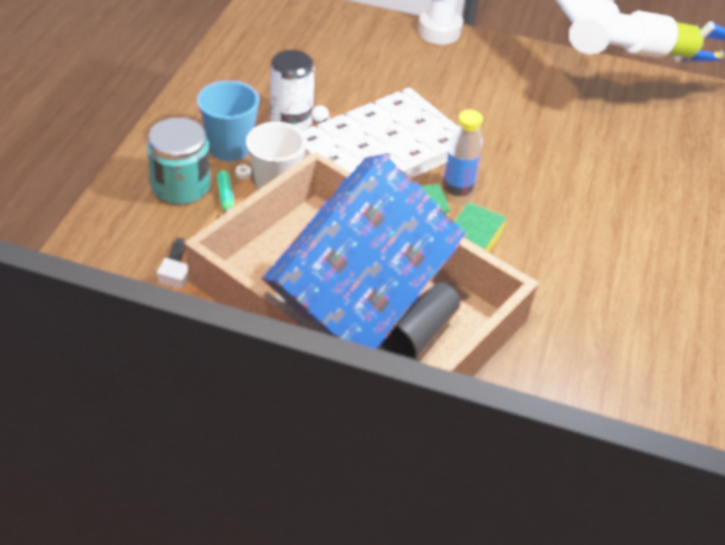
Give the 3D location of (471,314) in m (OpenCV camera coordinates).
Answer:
(0.146, 0.055, 1.323)

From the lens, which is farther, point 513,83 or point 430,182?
point 513,83

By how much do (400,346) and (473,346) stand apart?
115mm

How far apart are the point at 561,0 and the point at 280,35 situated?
518 mm

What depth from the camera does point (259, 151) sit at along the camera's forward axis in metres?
1.450

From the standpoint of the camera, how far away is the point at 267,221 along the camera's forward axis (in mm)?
1392

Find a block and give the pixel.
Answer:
[173,274]

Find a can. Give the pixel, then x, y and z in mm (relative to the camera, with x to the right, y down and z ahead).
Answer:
(291,88), at (-109, -281, 1491)

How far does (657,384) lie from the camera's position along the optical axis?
1.269m

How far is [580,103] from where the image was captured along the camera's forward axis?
5.483 ft

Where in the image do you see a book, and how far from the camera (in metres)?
(388, 131), 1.545 metres

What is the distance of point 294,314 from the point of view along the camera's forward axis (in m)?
1.205

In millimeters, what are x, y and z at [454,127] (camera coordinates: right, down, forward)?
(146, -231, 1564)

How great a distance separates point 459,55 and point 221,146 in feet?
1.667

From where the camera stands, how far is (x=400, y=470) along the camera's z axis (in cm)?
77.1

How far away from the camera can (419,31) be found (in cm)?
177.6

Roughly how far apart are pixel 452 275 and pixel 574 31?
1.392 ft

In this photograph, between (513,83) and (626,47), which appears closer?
(626,47)

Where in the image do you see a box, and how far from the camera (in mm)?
(364, 253), 1176 mm

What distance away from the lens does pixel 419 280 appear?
1205 mm
